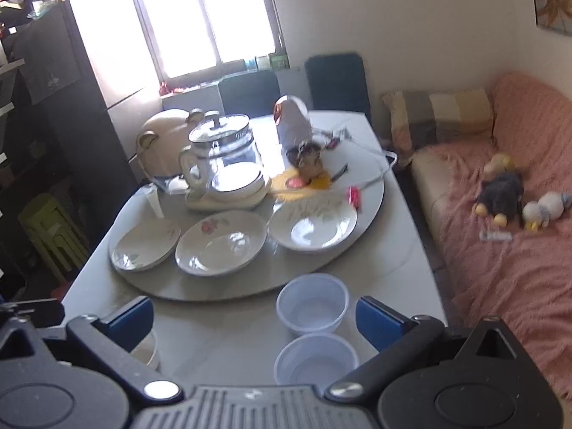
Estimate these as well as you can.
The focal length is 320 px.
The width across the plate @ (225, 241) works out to 0.201 m.
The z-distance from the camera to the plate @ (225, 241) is 0.683 m.
